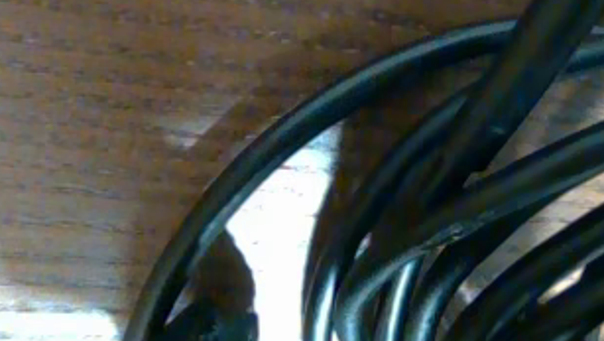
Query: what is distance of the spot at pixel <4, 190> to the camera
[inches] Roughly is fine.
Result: 3 in
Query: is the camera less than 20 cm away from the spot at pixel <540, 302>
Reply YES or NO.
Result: YES
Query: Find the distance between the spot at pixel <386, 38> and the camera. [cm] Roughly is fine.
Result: 8 cm
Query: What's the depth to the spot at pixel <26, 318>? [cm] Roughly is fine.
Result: 9 cm
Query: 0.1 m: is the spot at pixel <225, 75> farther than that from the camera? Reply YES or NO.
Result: NO
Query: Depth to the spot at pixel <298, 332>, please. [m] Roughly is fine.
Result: 0.10 m
